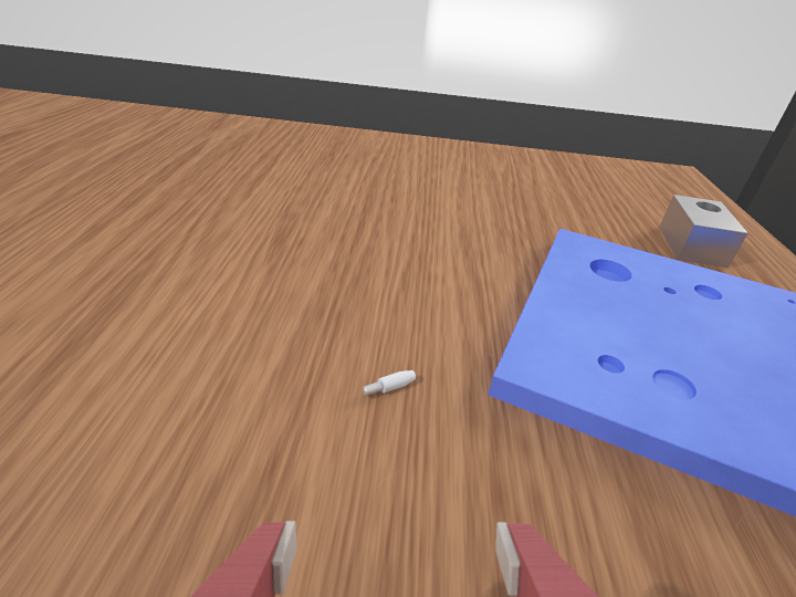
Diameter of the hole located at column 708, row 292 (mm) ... 19
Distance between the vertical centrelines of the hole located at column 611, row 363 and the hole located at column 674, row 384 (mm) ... 35
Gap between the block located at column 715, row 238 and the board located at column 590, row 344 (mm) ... 36
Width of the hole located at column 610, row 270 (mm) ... 32
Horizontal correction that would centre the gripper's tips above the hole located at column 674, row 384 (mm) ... 212
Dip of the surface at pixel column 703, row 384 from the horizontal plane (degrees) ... 0
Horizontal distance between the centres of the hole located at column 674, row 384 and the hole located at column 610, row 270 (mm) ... 122
